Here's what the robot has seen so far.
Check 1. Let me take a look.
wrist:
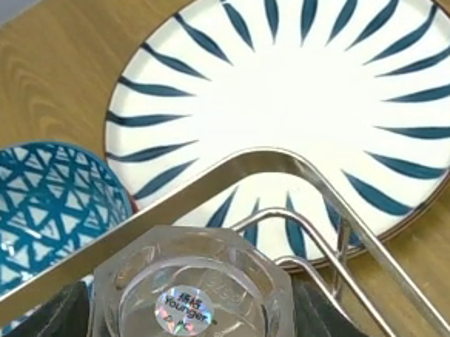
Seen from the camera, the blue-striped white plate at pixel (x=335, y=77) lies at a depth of 13 inches.
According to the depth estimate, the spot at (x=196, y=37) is 15 inches from the camera.
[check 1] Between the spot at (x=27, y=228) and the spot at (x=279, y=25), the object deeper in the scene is the spot at (x=279, y=25).
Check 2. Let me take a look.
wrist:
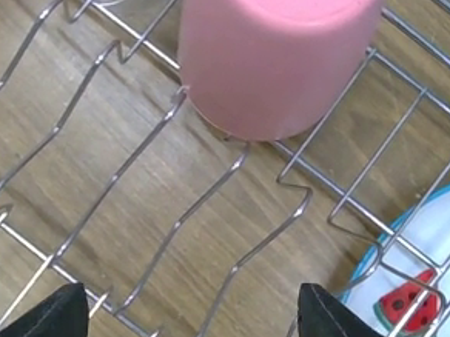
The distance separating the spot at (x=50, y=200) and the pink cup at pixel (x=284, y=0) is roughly 7 inches.
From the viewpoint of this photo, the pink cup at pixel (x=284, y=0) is 7 inches away.
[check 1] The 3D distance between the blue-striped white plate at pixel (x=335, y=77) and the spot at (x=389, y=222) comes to 4 inches.
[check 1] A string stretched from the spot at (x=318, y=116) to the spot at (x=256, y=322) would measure 8 inches.
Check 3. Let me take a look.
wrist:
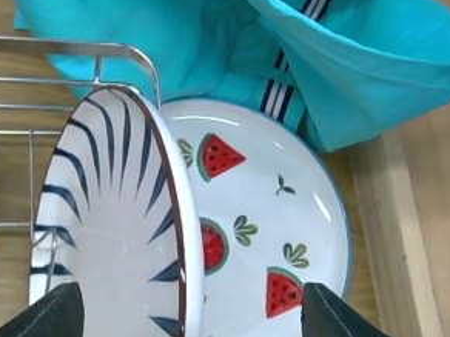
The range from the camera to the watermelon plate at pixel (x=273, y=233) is 17 inches.
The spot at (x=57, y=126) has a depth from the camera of 17 inches.
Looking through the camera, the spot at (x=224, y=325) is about 16 inches away.
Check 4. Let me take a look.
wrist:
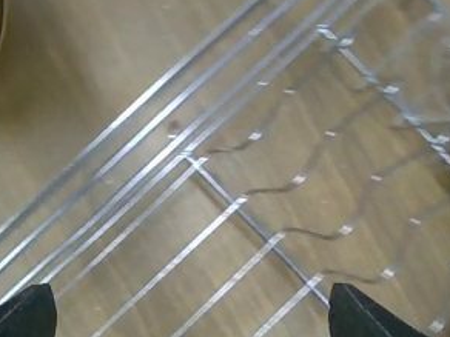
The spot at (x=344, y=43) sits 15 inches from the camera.
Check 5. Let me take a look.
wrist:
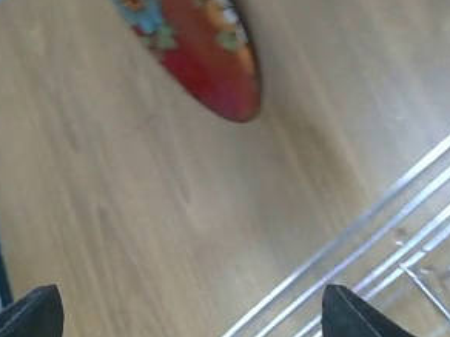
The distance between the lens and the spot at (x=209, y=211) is 17 inches.
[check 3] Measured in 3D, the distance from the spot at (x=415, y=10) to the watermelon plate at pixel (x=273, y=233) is 7 inches.
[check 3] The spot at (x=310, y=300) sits 5 inches from the camera.
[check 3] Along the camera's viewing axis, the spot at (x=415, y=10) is 17 inches out.
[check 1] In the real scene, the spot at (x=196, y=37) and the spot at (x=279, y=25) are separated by 2 inches, point to point.
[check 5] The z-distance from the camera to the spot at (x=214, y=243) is 17 inches.
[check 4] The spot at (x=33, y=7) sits 15 inches from the camera.
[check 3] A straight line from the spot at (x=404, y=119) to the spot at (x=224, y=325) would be 7 inches long.
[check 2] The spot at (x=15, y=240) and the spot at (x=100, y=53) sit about 4 inches from each other.
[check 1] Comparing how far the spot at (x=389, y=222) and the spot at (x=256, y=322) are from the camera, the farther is the spot at (x=389, y=222).
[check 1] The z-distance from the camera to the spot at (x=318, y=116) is 13 inches.
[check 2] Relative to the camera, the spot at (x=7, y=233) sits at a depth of 12 inches.
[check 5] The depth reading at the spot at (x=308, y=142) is 16 inches.
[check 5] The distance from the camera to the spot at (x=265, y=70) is 18 inches.
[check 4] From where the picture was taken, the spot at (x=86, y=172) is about 14 inches away.
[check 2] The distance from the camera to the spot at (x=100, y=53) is 12 inches.
